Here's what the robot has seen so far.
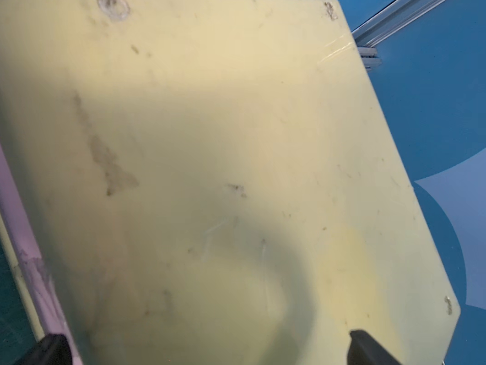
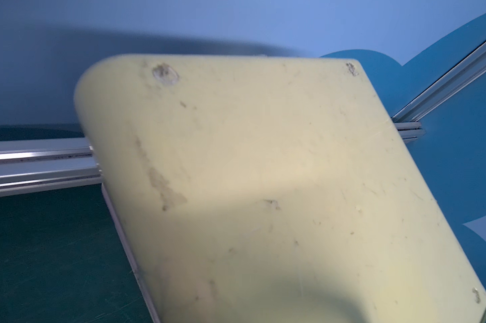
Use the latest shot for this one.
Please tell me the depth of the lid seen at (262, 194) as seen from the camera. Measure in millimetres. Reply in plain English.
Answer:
Seen from the camera, the lid seen at (262, 194) lies at a depth of 97 millimeters.
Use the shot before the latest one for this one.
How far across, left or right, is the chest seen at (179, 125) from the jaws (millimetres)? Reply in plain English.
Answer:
Seen from the wrist camera, the chest seen at (179, 125) is offset from the fingertips by 10 millimeters left.
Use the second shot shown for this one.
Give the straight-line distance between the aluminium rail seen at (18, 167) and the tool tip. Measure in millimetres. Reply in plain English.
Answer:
Distance from the claw tips to the aluminium rail seen at (18, 167) is estimated at 238 millimeters.
